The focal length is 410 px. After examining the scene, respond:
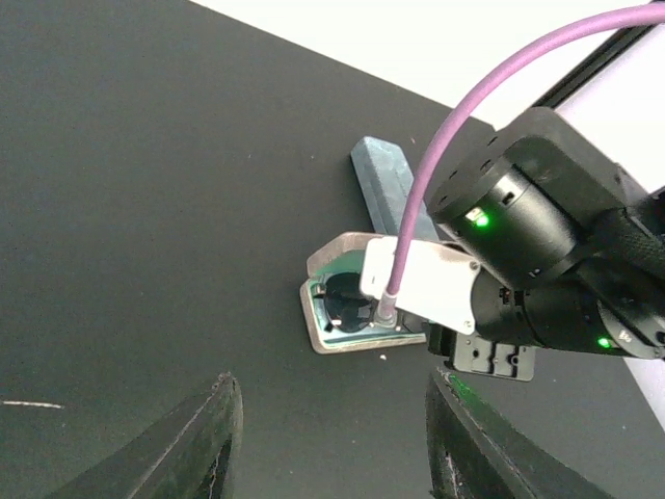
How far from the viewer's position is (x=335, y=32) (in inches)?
24.00

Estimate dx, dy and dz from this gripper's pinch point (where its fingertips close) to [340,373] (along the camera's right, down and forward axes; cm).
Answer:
(0.5, 7.1, 25.5)

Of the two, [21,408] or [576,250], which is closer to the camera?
[576,250]

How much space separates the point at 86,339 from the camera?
0.261 meters

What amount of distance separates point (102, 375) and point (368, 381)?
0.210 metres

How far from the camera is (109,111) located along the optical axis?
14.15 inches

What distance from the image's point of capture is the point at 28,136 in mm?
308

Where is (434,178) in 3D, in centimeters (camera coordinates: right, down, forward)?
(15.3, -11.2, 61.5)

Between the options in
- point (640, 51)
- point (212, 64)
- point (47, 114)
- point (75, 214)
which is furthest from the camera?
point (640, 51)

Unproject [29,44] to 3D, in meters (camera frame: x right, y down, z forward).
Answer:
(-0.265, -0.182, 0.351)

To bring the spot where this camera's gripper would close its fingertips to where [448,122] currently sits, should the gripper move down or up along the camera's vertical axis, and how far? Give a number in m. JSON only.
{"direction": "up", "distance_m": 0.088}

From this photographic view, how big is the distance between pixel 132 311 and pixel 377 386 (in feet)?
0.698

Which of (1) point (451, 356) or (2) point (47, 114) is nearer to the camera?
(1) point (451, 356)

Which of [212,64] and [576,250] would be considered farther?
[212,64]

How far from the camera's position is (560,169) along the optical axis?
0.163 meters

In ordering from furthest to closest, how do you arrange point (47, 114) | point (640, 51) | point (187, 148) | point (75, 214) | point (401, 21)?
point (640, 51)
point (401, 21)
point (187, 148)
point (47, 114)
point (75, 214)

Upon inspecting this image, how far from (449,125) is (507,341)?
0.152 metres

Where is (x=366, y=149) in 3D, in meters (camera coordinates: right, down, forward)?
(0.040, -0.126, 0.495)

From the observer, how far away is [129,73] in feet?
1.295

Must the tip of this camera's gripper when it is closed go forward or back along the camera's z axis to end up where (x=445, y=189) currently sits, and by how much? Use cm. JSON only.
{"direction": "forward", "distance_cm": 11.2}

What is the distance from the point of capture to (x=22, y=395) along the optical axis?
229 mm

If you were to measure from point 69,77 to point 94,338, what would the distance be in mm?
243

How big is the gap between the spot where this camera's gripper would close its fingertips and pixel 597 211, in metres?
0.139

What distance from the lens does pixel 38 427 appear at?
0.226 m

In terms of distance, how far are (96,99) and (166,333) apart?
0.226 meters

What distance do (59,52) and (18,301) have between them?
0.245 meters

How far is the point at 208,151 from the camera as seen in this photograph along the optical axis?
398 mm
